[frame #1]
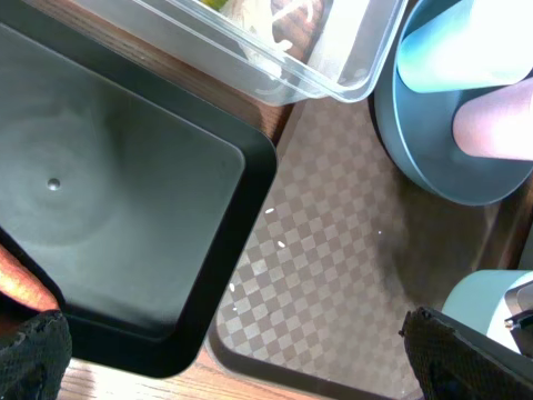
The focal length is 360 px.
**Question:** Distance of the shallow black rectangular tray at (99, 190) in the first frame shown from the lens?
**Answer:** 251 millimeters

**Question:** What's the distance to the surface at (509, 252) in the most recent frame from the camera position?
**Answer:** 439 millimeters

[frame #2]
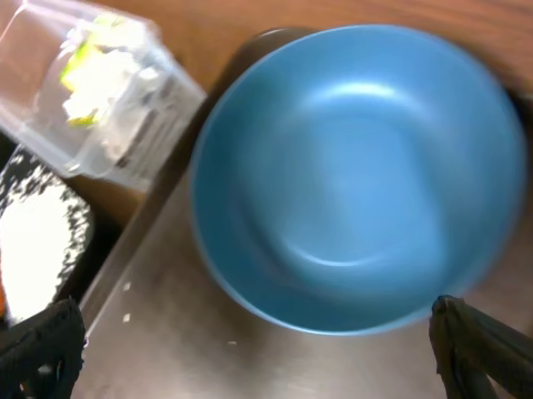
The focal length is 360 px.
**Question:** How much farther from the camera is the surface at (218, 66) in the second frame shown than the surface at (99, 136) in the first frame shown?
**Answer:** 107 millimeters

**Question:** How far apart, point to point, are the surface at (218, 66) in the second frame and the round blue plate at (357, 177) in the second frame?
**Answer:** 185 millimeters

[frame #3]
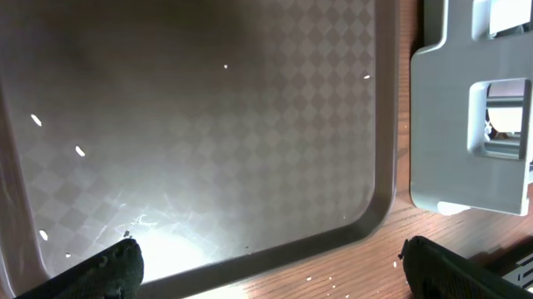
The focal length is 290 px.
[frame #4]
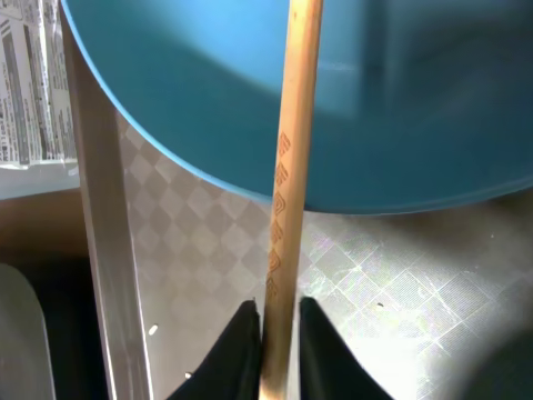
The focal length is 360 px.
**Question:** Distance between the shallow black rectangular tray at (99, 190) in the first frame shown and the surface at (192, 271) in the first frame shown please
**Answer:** 95 millimeters

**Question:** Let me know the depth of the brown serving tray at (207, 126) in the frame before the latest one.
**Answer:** 206 millimeters

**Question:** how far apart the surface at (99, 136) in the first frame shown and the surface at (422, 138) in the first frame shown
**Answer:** 298 millimeters

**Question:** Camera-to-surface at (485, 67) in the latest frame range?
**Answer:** 103 millimeters

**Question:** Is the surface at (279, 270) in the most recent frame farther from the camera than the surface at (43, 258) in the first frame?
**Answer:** No

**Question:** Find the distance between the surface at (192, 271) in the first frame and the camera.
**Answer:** 284 millimeters

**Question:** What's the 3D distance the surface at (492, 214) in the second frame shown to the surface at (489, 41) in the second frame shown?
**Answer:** 131 millimeters

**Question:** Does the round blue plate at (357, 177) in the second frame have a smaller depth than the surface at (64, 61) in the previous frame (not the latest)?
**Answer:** No

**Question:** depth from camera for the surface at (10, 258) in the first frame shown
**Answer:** 220 millimeters

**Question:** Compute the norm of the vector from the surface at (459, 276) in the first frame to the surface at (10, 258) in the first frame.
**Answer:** 422 millimeters

